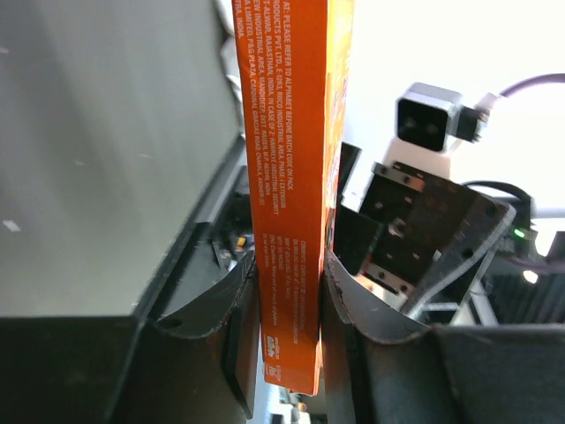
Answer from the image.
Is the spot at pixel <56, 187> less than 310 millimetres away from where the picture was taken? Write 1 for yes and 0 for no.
1
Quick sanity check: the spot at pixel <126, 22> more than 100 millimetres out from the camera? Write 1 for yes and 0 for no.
1
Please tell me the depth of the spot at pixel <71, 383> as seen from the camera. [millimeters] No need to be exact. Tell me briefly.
30 millimetres, roughly.
